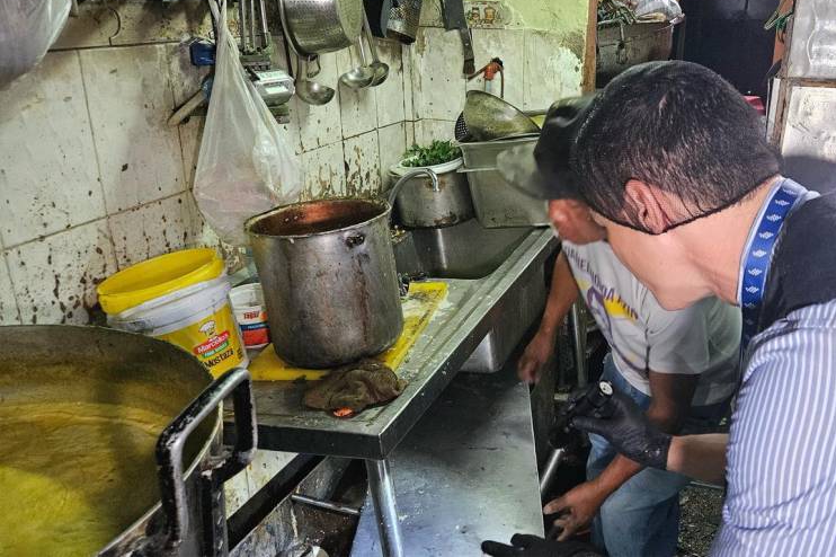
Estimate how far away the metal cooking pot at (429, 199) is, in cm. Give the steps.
Endpoints: (394, 202), (473, 202)
True size ≈ 34.9 cm
Apparent size = 473 - 394 = 79 px
Focal length ≈ 650 px
Depth = focal length · true size / apparent size = 650 · 34.9 / 79 = 287.2 cm
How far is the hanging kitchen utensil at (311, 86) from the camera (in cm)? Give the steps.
Endpoints: (296, 59), (332, 99)
True size ≈ 20.1 cm
Apparent size = √((332 - 296)² + (99 - 59)²) = 54 px
Depth = focal length · true size / apparent size = 650 · 20.1 / 54 = 241.9 cm
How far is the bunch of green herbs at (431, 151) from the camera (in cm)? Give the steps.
Endpoints: (400, 162), (459, 148)
True size ≈ 28.7 cm
Apparent size = √((459 - 400)² + (162 - 148)²) = 61 px
Depth = focal length · true size / apparent size = 650 · 28.7 / 61 = 305.8 cm
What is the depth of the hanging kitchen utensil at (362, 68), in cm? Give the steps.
Endpoints: (363, 36), (340, 84)
True size ≈ 21.9 cm
Apparent size = √((363 - 340)² + (84 - 36)²) = 53 px
Depth = focal length · true size / apparent size = 650 · 21.9 / 53 = 268.6 cm
